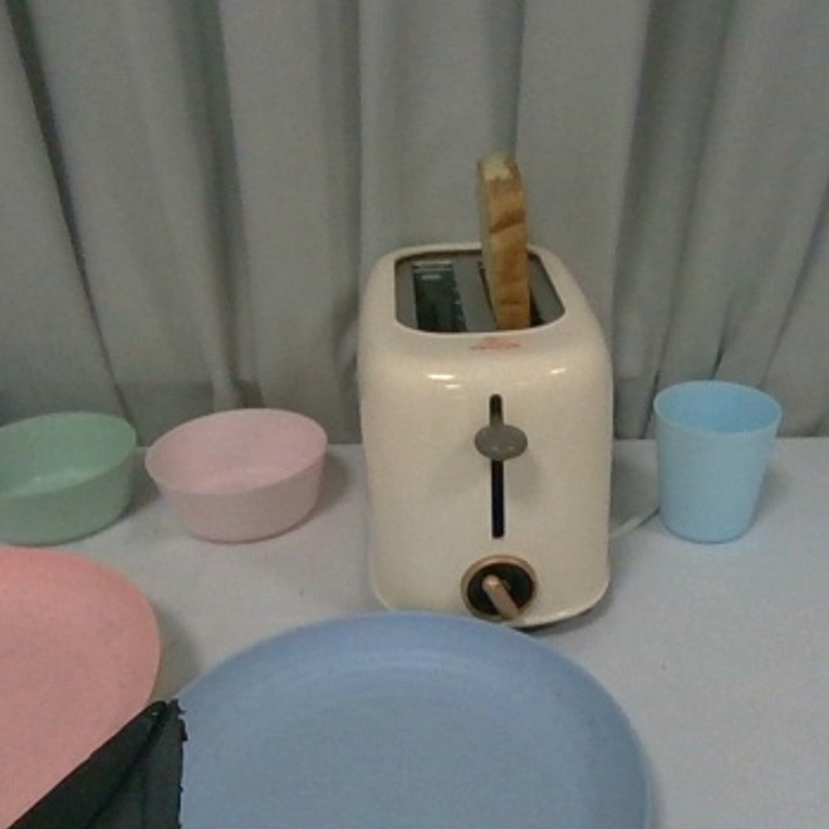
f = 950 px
1. left/right distance from the fingertips to the blue plate near [416, 799]
25 mm to the left
2. Give the depth of the blue plate near [416, 799] relative to the camera.
Around 422 mm
3. What's the distance from my viewpoint to the cream toaster?
Around 447 mm
4. In this wrist-cam shot, should you move up or down to point straight at the blue plate near [416, 799]?
Down
